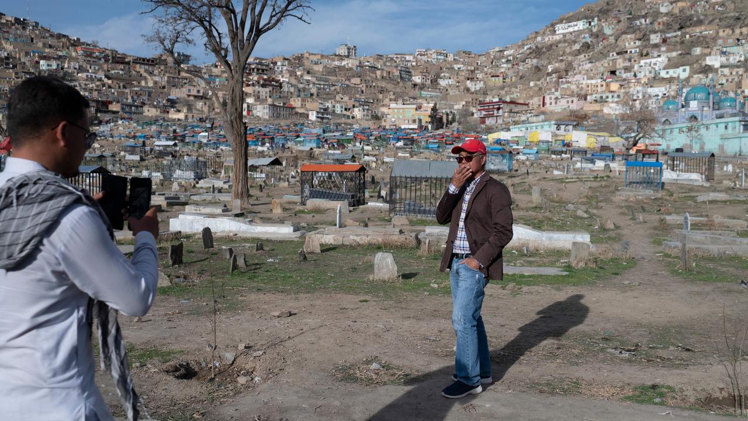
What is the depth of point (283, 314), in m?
6.781
